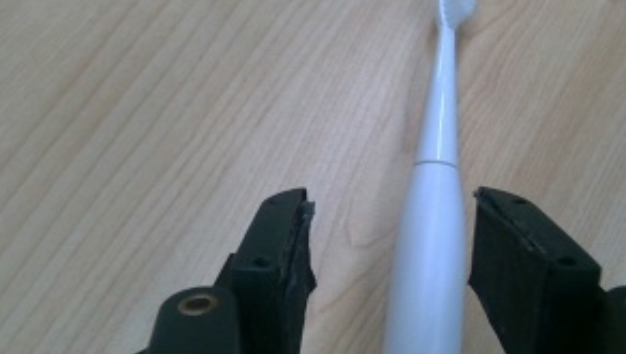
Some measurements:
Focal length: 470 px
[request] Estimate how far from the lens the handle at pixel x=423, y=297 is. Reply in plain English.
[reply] The camera sees the handle at pixel x=423, y=297 at a depth of 14.3 cm.
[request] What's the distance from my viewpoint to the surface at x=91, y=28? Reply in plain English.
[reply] Relative to the camera, the surface at x=91, y=28 sits at a depth of 20.3 cm.
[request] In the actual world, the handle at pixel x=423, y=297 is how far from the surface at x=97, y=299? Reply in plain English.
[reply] A string stretched from the handle at pixel x=423, y=297 to the surface at x=97, y=299 would measure 11.5 cm.
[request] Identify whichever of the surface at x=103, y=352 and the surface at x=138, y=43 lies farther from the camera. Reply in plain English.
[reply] Comparing how far the surface at x=103, y=352 and the surface at x=138, y=43 are from the camera, the farther is the surface at x=138, y=43.
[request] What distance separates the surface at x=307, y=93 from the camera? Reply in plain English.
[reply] The image puts the surface at x=307, y=93 at a depth of 18.8 cm.
